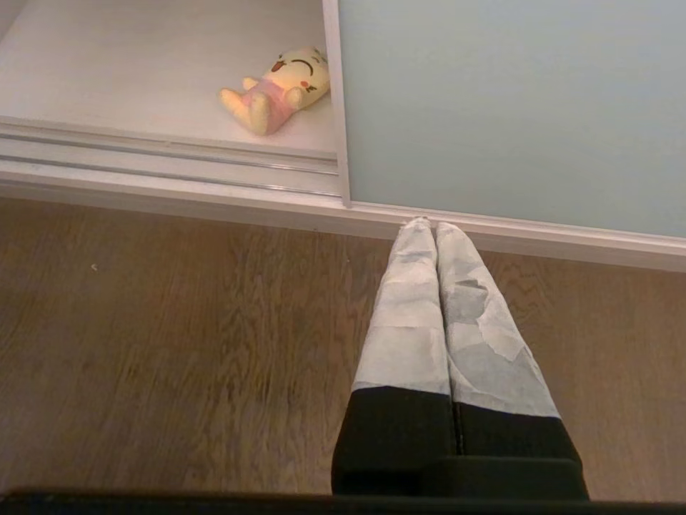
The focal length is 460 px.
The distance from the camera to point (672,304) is 69.0 centimetres.
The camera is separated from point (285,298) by 72.2 centimetres.
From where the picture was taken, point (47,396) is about 67.6 centimetres away.
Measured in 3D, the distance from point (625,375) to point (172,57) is 91.0 centimetres.
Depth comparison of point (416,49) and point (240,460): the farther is point (240,460).
